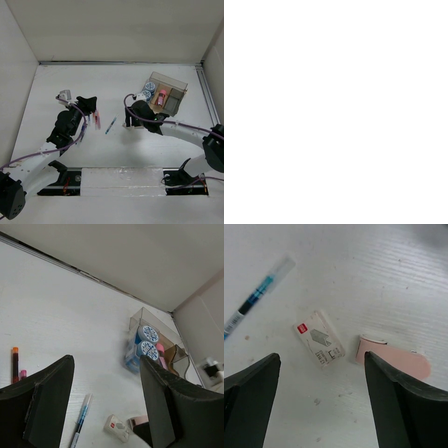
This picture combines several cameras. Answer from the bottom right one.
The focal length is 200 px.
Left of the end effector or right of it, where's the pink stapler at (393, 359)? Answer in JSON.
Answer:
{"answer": "right"}
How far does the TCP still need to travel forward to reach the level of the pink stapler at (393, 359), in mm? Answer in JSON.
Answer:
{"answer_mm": 14}
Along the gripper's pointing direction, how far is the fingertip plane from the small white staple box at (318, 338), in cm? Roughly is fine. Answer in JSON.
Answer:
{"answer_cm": 4}
